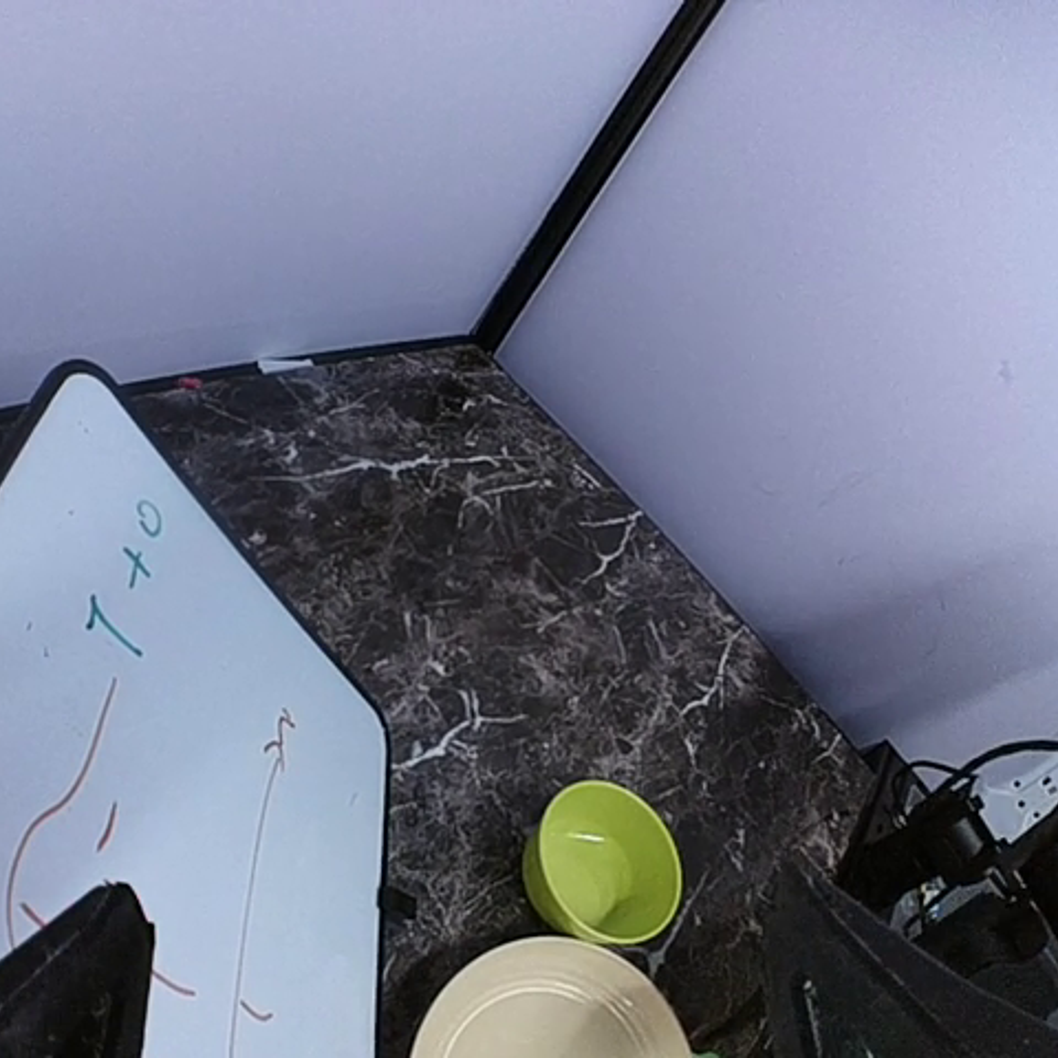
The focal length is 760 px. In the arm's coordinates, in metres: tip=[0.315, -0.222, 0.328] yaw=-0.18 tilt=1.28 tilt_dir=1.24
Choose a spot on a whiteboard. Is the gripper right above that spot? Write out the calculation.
Whiteboard: at (113, 706)
Where the gripper would land: below the image
Gap right in the image ≈ -0.057 m
Gap up in the image ≈ 0.103 m
Image right, in the arm's axes = (cos(yaw), sin(yaw)) = (cos(-0.18), sin(-0.18)) = (0.984, -0.179)
Image up, in the arm's axes = (-sin(yaw), cos(yaw)) = (0.179, 0.984)
Move = gap right × image right + gap up × image up = -0.057 × (0.984, -0.179) + 0.103 × (0.179, 0.984) = (-0.038, 0.112) m
Target = tip + move = (0.315, -0.222) + (-0.038, 0.112) = (0.277, -0.110) m
Distance to move = √((-0.038)² + 0.112²) = 0.118 m
Lined up (within 0.02 m)? 0.118 ≥ 0.02, so no
